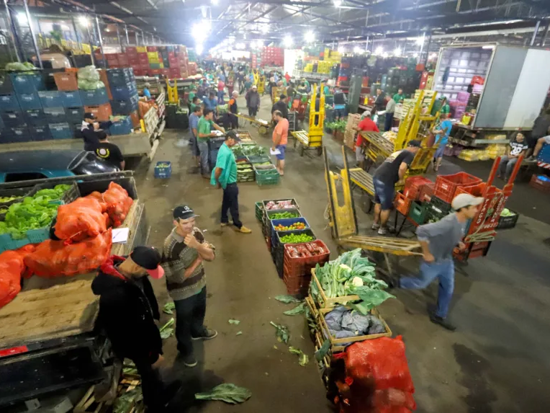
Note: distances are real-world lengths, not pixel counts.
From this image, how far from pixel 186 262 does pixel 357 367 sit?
2.08 metres

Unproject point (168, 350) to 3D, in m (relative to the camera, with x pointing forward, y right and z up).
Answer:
(4.13, -1.46, -1.97)

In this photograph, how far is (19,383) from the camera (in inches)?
119

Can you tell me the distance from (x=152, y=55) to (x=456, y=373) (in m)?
21.0

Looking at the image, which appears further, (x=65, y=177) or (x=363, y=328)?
(x=65, y=177)

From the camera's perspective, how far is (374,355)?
2.94m

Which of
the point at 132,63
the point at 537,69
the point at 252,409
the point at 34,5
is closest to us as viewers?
the point at 252,409

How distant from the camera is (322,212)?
7.94 meters

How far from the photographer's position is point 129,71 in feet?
36.1

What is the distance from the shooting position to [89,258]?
13.2ft

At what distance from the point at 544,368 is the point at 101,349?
5626mm

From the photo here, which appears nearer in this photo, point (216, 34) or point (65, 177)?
point (65, 177)

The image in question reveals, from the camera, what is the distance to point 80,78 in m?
9.54

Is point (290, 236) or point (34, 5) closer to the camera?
point (290, 236)

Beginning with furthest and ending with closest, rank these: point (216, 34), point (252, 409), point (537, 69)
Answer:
1. point (216, 34)
2. point (537, 69)
3. point (252, 409)

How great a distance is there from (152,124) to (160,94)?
193 inches

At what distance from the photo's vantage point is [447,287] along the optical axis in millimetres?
4295

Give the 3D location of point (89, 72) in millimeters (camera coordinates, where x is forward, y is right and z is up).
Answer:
(9565, -5811, 4208)

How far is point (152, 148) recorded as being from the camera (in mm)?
11493

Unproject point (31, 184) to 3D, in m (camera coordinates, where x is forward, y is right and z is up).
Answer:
(5.11, -4.06, 0.36)

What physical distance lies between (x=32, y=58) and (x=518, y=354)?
1650 cm

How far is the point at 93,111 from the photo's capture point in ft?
31.8

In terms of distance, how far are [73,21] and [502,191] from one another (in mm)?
21480
